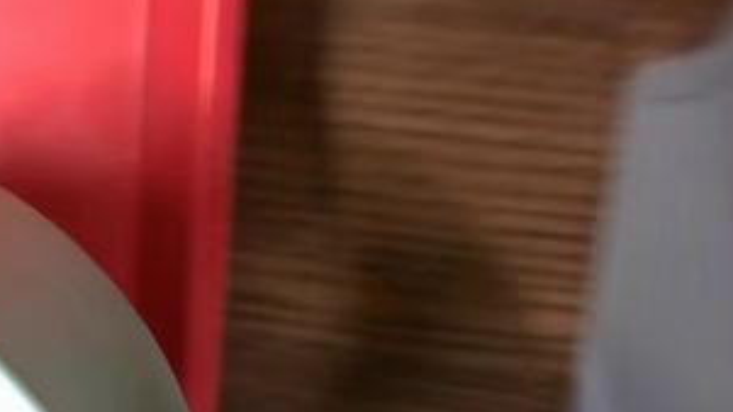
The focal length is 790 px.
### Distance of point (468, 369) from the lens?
about 13.1 centimeters

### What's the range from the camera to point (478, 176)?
about 12.5 centimeters

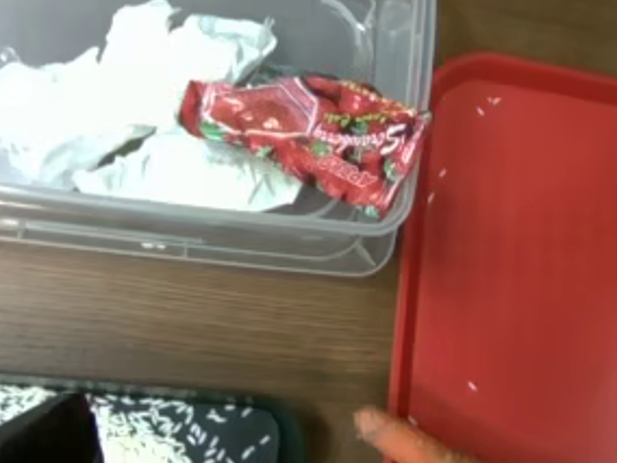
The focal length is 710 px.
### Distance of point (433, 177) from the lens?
about 43.6 centimeters

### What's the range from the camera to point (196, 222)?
about 37.7 centimeters

